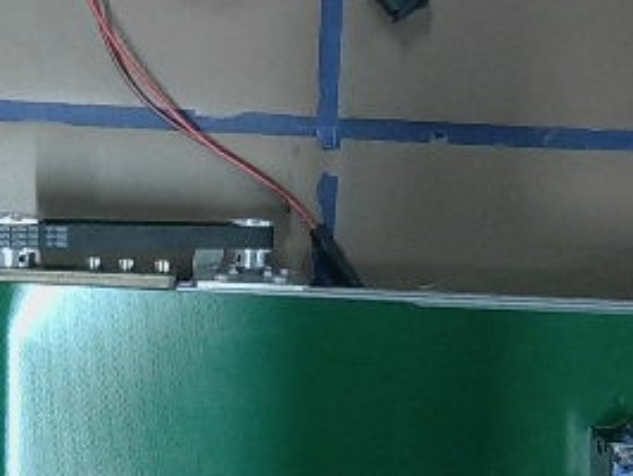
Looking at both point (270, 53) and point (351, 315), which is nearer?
point (351, 315)

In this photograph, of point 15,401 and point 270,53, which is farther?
point 270,53

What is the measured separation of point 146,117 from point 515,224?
18.2cm

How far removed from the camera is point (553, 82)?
20.81 inches

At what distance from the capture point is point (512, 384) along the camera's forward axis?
0.463 metres

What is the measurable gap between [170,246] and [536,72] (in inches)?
7.60

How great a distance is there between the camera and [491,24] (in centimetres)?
52.3

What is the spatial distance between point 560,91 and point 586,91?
1.2cm

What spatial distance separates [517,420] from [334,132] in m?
0.158

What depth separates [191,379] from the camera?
0.454 meters

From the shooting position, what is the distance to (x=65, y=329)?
0.448 m

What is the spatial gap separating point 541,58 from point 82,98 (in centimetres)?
21.5

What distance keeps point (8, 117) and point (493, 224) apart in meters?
0.234

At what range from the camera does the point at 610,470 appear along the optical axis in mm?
454

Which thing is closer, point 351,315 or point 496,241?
point 351,315

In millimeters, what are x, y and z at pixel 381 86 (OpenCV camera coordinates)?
(30, -70, 523)

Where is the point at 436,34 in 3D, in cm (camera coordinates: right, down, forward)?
(5.6, -9.4, 52.2)

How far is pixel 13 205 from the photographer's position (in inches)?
20.31

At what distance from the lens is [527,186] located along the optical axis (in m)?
0.533

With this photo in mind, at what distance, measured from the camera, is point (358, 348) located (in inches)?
17.99

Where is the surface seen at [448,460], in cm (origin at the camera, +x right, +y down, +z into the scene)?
(5.6, 9.4, 46.4)
